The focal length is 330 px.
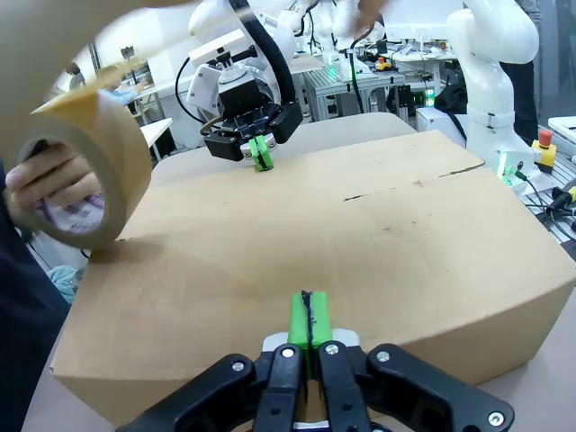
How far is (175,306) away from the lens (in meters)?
0.19

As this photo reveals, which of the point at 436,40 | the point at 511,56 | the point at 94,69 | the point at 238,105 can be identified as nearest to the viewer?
the point at 238,105

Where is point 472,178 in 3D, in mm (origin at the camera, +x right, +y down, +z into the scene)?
(155, -34, 240)

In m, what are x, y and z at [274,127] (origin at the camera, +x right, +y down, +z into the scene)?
(-0.014, -0.103, 0.353)

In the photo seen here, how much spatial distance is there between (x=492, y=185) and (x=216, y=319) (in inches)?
8.99

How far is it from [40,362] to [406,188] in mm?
479

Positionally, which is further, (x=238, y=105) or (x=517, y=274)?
(x=238, y=105)

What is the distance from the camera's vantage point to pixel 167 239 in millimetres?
257

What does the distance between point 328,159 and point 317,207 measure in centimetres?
9.1

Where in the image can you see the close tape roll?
(91, 162)

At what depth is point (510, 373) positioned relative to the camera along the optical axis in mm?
193

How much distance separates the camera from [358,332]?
0.15 m

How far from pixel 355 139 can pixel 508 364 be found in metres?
0.52

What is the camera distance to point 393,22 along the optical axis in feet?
6.17

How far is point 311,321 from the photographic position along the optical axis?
0.13 meters

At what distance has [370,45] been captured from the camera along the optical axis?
243.0 centimetres

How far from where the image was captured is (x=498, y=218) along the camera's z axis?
193 mm

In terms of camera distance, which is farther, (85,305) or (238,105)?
(238,105)
